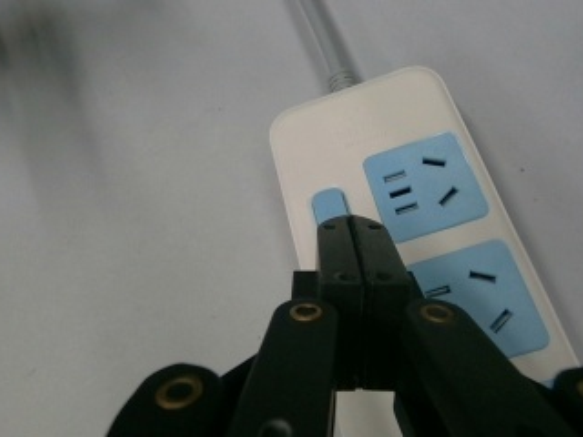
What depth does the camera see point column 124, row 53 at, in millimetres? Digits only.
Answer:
241
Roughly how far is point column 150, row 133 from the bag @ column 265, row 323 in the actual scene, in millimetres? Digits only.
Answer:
not visible
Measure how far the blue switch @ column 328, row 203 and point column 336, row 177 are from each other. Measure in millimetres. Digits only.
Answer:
11
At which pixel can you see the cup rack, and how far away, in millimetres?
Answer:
cup rack not visible
